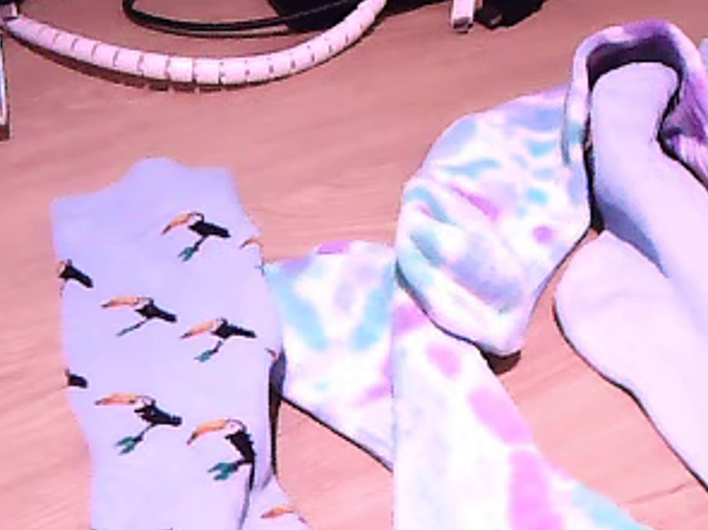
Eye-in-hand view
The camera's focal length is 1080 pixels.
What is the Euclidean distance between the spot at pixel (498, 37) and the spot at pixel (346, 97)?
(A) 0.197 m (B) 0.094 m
B
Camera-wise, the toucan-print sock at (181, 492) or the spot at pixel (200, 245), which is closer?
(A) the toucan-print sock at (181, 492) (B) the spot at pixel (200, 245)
A
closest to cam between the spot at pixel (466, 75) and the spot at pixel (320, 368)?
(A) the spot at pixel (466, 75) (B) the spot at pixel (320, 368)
B
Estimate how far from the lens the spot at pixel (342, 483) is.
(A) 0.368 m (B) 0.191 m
A
